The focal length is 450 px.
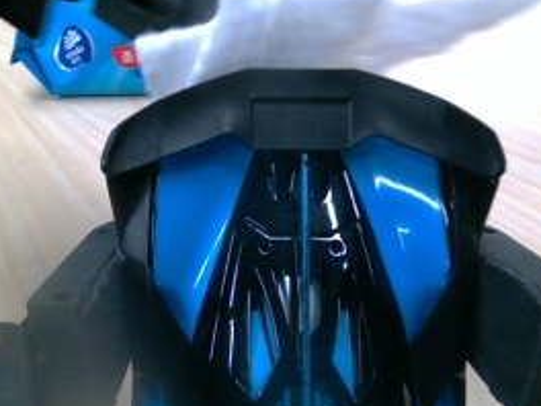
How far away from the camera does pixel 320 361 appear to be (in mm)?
75

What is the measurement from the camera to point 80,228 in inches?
9.28

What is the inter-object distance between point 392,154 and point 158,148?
0.039 metres

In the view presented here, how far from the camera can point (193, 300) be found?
0.072m

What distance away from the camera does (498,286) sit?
0.074 meters

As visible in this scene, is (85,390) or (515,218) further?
(515,218)

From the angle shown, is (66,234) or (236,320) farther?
(66,234)

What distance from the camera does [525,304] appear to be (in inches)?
2.66

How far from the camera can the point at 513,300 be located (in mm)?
70

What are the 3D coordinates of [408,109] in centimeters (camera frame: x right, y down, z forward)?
(2.3, -1.5, 7.5)

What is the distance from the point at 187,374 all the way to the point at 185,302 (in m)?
0.012

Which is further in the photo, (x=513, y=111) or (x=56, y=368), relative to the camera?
(x=513, y=111)

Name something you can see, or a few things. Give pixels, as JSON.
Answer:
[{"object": "wipe", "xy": [349, 21]}]

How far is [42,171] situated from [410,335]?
266mm

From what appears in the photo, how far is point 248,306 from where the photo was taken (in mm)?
76

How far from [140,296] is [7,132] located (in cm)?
29.9

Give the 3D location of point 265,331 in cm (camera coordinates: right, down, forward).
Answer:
(-0.1, 2.2, 7.5)

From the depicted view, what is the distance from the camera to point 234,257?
0.077 metres
